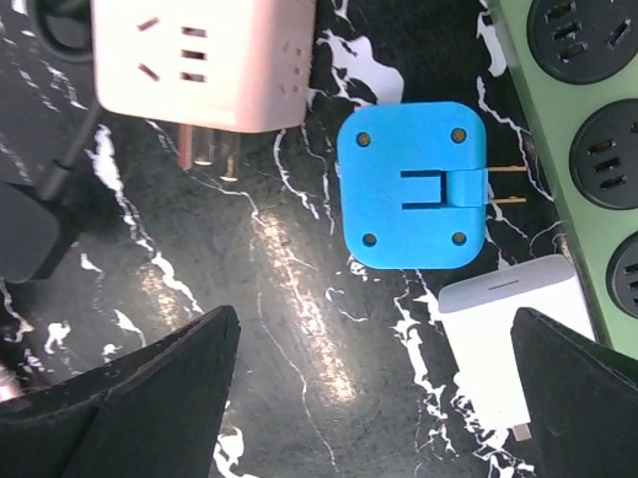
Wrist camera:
[request] If the black plug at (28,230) is towed to the right on screen, is it being pulled toward the white adapter at (204,37)?
[reply] Yes
[request] Which direction, left or right from the camera's perspective, does the white adapter at (204,37) travel if someone pushes it directly toward the black plug?
[reply] Left
[request] Working up from the photo's lower edge, would the black plug be met sooner than the white adapter at (204,37)?
[reply] Yes
